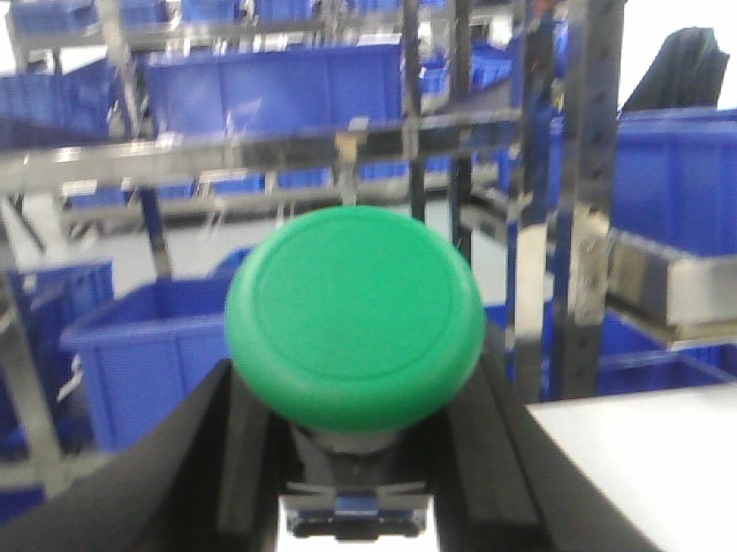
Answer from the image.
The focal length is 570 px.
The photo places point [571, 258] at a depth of 29.5 inches.
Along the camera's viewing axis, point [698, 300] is 24.9 inches out.
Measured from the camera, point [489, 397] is 3.8 inches away.
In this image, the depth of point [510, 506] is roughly 2.8 inches.
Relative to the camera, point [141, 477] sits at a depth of 2.9 inches.
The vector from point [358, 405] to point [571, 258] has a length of 28.9 inches.
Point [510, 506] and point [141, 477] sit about 1.8 inches from each other.
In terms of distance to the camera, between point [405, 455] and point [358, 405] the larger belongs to point [405, 455].
